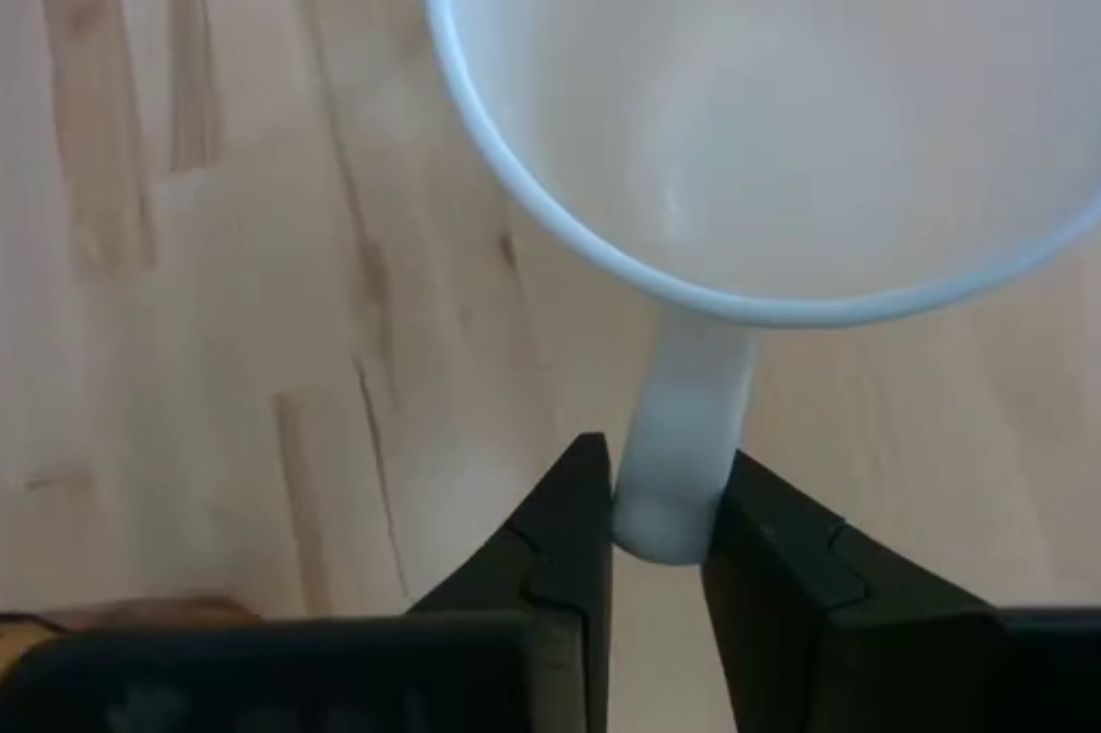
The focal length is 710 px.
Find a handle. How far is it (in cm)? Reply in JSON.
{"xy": [693, 403], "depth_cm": 8.9}
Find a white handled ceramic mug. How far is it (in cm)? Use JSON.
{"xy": [816, 140], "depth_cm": 12.5}
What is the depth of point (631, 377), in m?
0.337
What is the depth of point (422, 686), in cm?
3.6
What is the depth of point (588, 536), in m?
0.072
